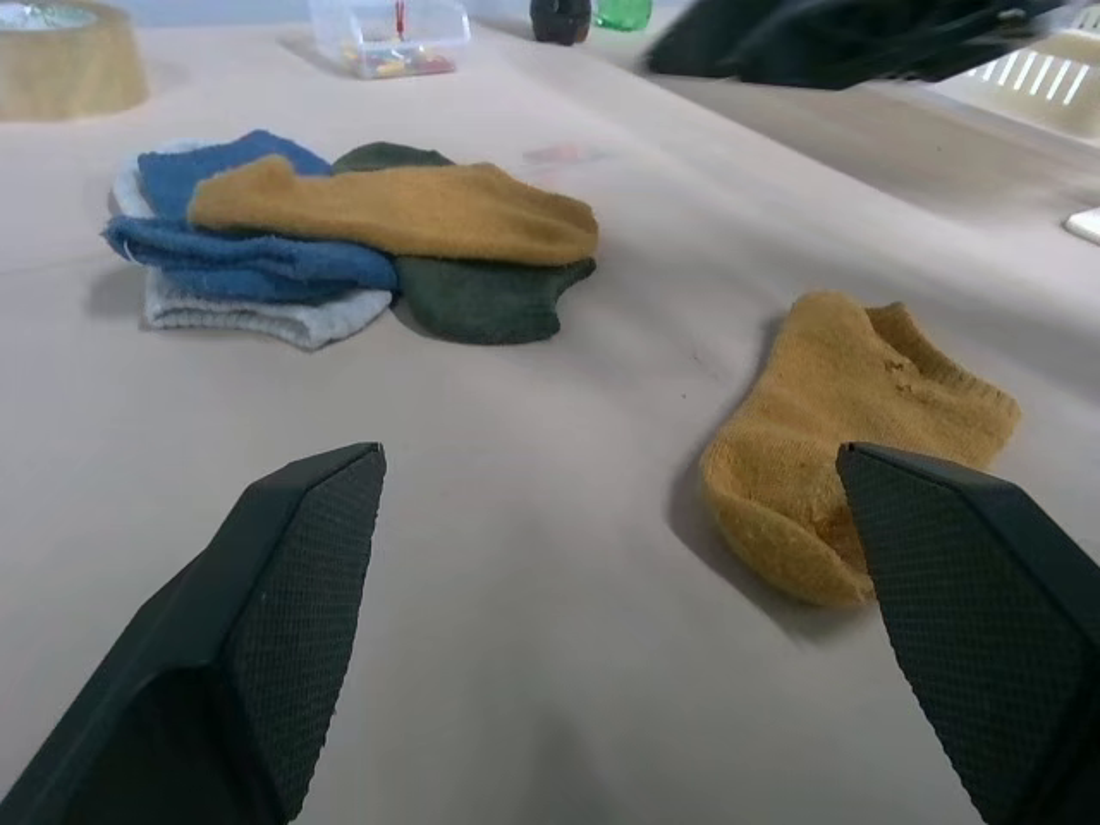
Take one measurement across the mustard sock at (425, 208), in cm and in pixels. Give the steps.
Physical span: about 16.4 cm
Endpoints: (196, 192), (595, 220)
Apparent span = sqrt((595 - 196)^2 + (220 - 192)^2) = 400 px
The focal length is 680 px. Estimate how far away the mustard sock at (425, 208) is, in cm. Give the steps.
Depth = focal length * physical span / apparent span = 680 * 16.4 / 400 = 27.9 cm
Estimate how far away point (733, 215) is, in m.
0.369
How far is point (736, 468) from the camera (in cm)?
20.3
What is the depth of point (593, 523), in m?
0.190
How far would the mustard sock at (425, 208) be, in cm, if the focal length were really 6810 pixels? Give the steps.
Depth = focal length * physical span / apparent span = 6810 * 16.4 / 400 = 279.2 cm
